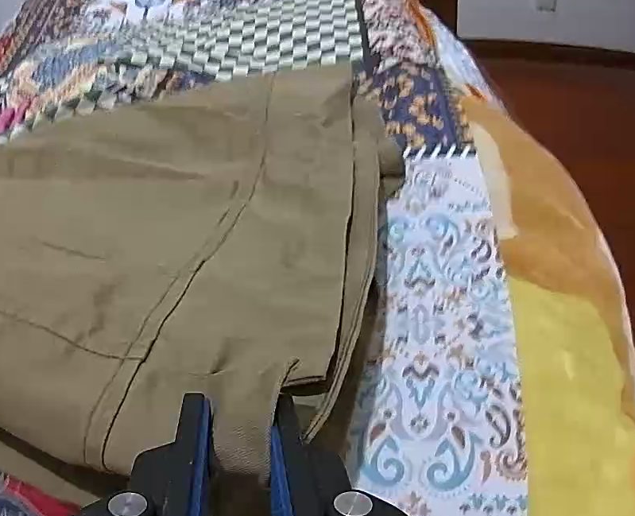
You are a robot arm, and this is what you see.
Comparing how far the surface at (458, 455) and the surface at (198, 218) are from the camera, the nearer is the surface at (458, 455).
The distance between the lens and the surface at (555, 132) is 135 cm.
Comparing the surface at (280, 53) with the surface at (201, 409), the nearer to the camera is the surface at (201, 409).
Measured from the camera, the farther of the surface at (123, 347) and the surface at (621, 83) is the surface at (621, 83).
